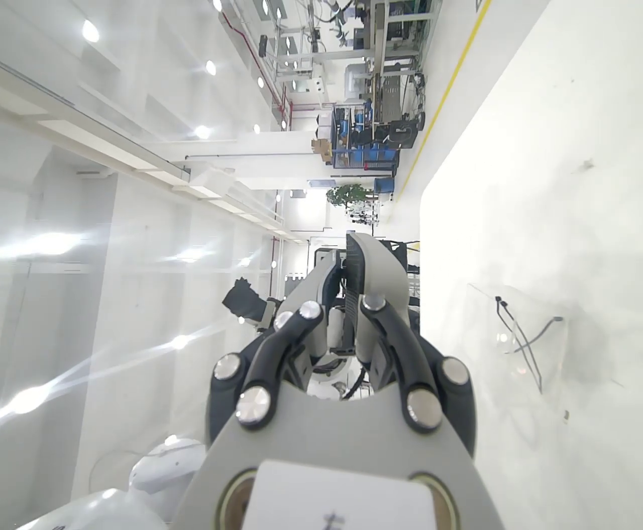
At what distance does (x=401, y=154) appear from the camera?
479.0 cm

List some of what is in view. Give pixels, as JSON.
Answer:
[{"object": "clear plastic container", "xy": [550, 351]}, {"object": "zip ties", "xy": [524, 349]}]

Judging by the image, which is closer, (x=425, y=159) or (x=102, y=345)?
(x=425, y=159)

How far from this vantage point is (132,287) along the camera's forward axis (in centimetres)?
428.9

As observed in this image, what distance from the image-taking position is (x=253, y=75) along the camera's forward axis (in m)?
5.57

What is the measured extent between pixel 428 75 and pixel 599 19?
12.179ft

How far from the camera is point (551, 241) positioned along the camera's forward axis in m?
0.21

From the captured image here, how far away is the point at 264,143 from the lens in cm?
522.3

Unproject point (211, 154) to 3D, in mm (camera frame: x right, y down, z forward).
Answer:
(-3066, -2227, 5301)

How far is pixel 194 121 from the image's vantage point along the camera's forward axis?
4784 mm

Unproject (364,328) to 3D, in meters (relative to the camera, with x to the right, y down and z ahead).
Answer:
(0.009, 0.032, 0.088)

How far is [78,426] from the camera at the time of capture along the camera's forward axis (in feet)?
11.37

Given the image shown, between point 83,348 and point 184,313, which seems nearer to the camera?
point 83,348

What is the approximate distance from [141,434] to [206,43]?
777.0cm

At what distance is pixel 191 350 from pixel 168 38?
6290 mm

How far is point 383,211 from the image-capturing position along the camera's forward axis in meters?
6.06

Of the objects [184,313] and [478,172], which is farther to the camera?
[184,313]

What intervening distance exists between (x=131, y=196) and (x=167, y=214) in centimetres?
65.3
